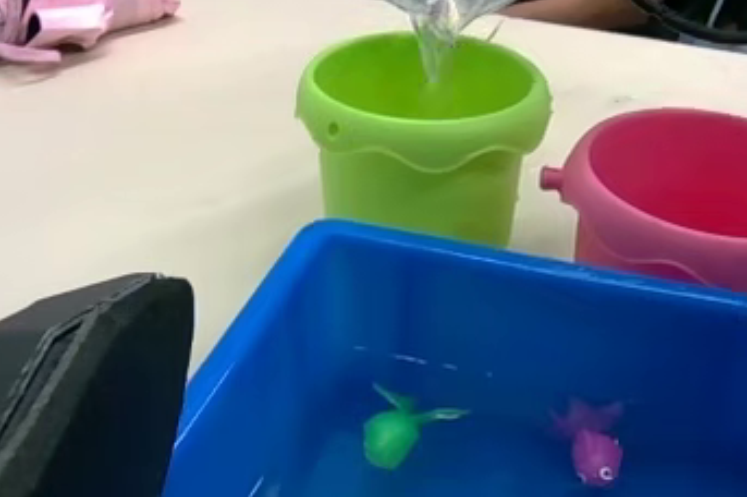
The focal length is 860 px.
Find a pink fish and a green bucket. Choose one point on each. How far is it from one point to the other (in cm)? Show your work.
Pink fish: at (595, 454), depth ≈ 27.5 cm
Green bucket: at (421, 158), depth ≈ 33.6 cm
Difference in the image plane ≈ 11.8 cm
Depth difference = 33.6 - 27.5 = 6.1 cm
Straight-line distance = sqrt(difference in the image plane^2 + depth difference^2) = sqrt(11.8^2 + 6.1^2) = 13.3 cm
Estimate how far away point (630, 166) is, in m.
0.357
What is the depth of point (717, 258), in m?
0.284
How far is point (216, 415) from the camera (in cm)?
22.4
